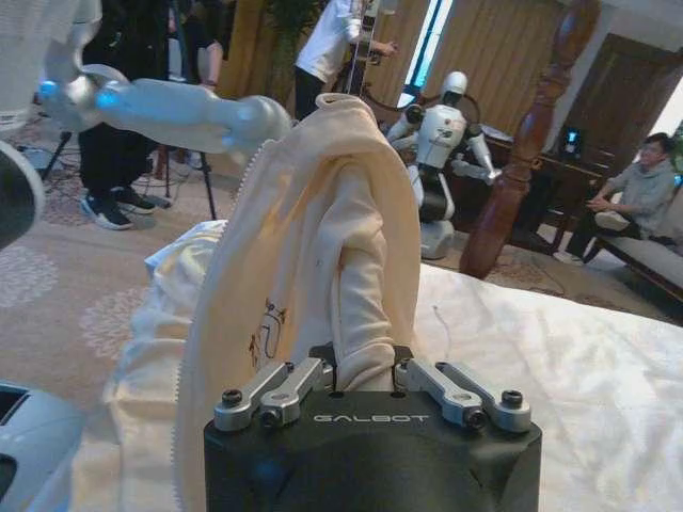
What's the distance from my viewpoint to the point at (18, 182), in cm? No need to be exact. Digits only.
48
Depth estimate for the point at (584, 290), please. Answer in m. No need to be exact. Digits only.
3.14
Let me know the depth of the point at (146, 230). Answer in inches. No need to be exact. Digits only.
80
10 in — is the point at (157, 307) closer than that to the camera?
No
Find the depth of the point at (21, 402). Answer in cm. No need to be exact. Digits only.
83
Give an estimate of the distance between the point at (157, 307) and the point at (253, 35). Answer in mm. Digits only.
4705
